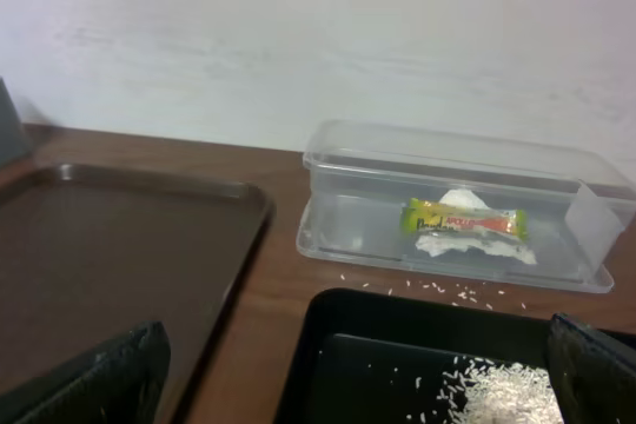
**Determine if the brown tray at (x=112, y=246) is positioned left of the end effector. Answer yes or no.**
yes

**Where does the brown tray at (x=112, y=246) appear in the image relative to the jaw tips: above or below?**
above

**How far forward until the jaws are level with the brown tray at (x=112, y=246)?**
0.251 m

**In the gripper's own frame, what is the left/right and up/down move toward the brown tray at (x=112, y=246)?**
0.234 m left, 0.117 m down

